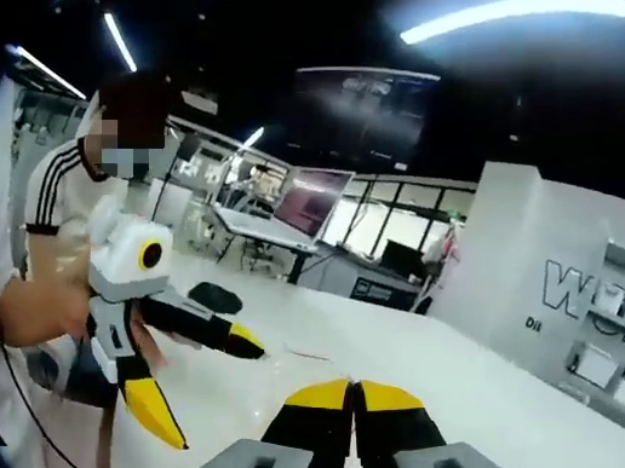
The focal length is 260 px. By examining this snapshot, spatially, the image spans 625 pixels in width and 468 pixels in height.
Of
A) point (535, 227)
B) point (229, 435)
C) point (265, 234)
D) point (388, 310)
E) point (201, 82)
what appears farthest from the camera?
point (201, 82)

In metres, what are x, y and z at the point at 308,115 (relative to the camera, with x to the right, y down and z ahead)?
(-0.026, -0.419, 0.834)

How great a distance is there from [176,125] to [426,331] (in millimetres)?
5621

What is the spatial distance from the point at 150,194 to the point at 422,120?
11.826ft

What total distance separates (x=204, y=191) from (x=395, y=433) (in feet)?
17.58

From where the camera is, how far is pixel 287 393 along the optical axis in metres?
0.27

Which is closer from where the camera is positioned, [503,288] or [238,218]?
[238,218]

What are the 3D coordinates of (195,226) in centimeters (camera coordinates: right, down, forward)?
(-197.0, -16.6, 399.8)

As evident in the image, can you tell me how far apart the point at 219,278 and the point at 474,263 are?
2.63 meters

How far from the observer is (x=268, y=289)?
64.1cm

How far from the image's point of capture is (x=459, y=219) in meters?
3.28

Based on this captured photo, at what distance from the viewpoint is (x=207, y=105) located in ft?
13.94

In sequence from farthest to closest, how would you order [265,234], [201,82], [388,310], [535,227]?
[201,82] > [535,227] > [388,310] > [265,234]

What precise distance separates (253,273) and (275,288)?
9.9cm

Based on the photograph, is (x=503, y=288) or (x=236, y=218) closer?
(x=236, y=218)

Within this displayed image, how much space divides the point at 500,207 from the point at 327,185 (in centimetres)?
250.4

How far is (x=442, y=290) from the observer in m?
2.53

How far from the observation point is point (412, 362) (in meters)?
0.48

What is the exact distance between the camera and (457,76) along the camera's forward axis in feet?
5.94

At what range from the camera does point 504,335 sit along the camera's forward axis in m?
1.90

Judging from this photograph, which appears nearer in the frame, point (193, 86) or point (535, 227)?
point (535, 227)

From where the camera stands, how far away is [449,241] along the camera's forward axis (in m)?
2.46

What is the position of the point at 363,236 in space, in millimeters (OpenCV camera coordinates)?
(989, 42, 4869)
